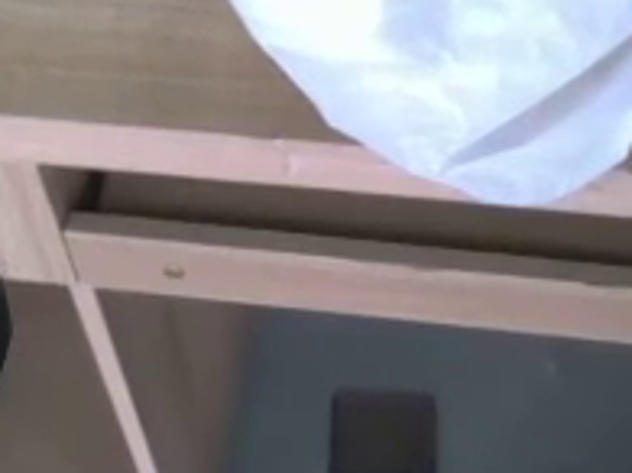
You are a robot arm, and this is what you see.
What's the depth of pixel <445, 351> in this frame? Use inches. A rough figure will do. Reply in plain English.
The distance between the lens and pixel <445, 351> is 48in.
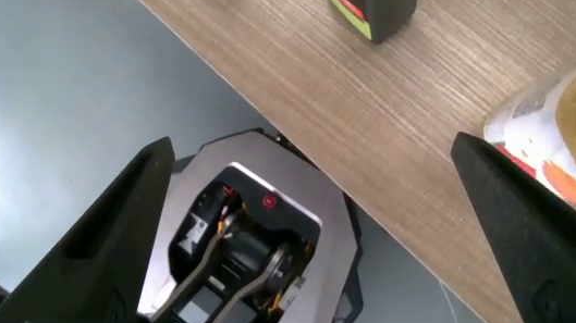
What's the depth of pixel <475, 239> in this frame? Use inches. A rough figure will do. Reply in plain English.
The distance between the lens and pixel <475, 239> is 9in.
